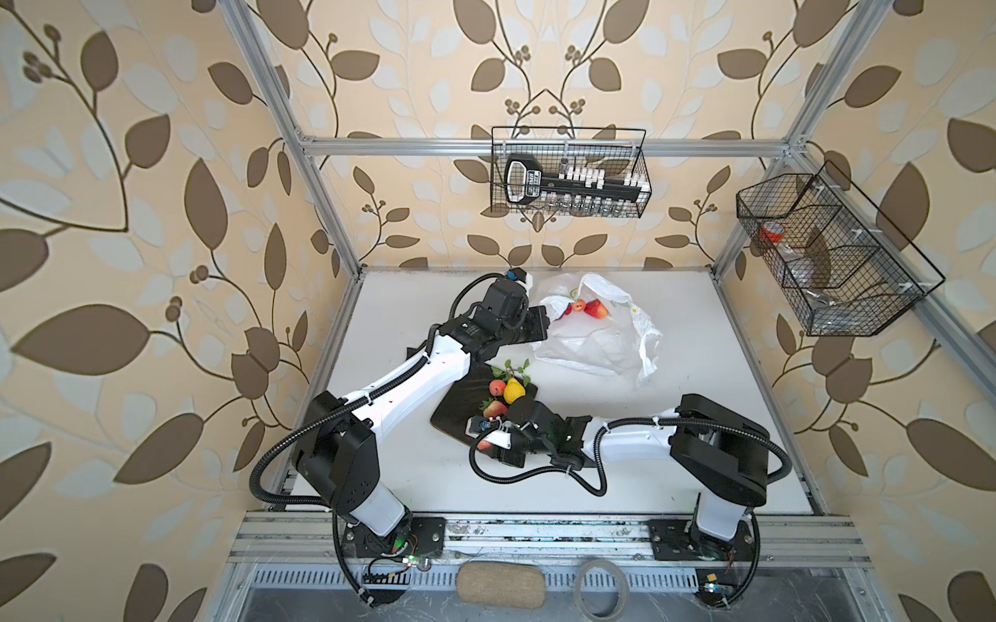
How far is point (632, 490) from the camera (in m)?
0.83
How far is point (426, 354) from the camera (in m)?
0.53
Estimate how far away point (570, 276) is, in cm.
98.9
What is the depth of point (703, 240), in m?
1.18
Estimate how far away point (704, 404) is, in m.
0.51
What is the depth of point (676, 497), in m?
0.80
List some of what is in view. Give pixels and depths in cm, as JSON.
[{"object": "green leafy fake sprig", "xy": [507, 373], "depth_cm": 96.7}, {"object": "red cup in basket", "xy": [772, 231], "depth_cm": 89.3}, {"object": "black socket tool set", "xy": [581, 188], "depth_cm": 84.7}, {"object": "beige sponge block", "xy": [501, 579], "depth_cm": 68.1}, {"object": "grey tape roll", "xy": [578, 578], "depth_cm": 70.7}]
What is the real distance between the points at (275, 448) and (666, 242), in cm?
112.0
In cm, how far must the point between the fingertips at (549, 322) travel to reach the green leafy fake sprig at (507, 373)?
22.1
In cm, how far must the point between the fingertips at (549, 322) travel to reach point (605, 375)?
19.1
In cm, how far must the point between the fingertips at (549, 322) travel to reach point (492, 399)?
23.7
